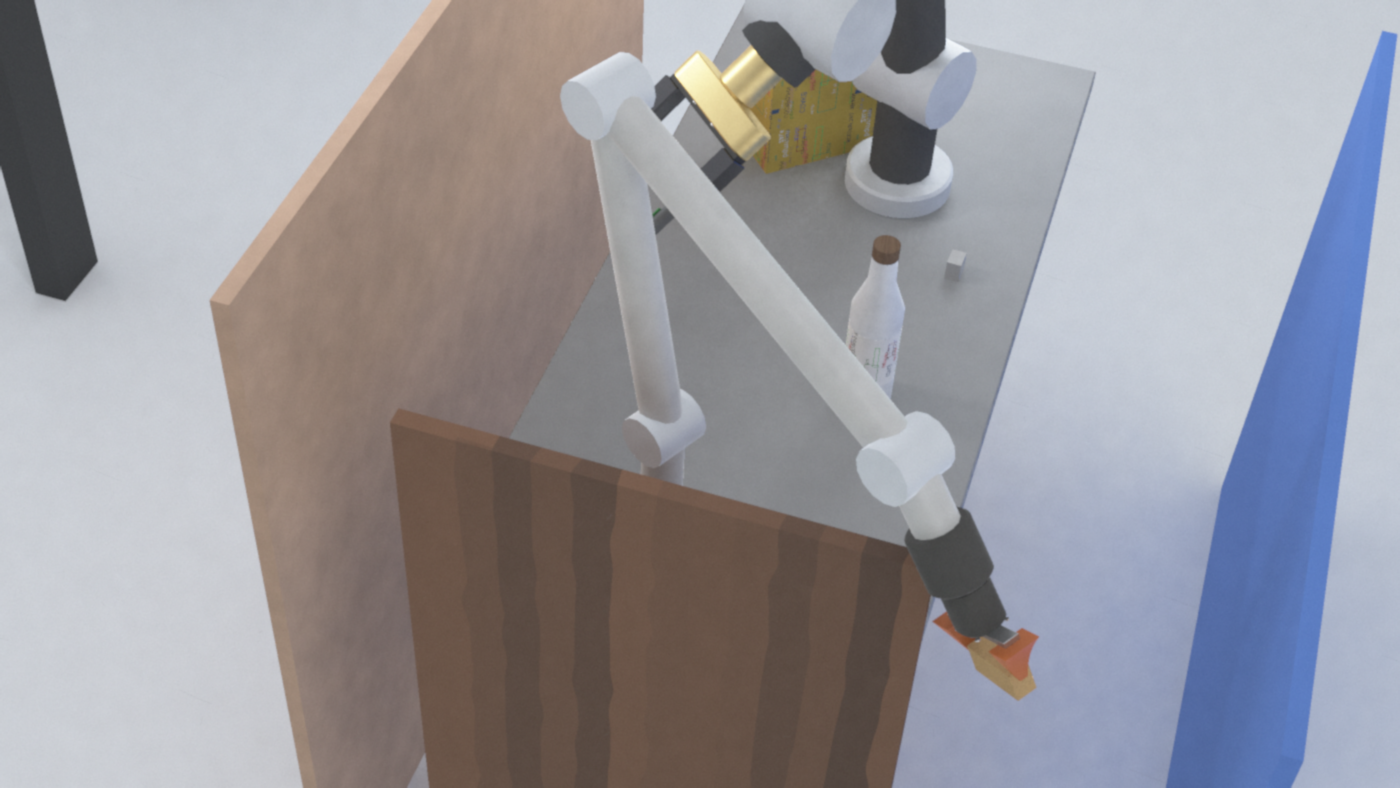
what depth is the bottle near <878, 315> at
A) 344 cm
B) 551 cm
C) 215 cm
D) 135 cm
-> C
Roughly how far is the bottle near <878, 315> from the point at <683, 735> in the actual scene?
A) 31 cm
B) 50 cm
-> B
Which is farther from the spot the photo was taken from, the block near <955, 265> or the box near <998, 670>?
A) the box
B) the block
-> B
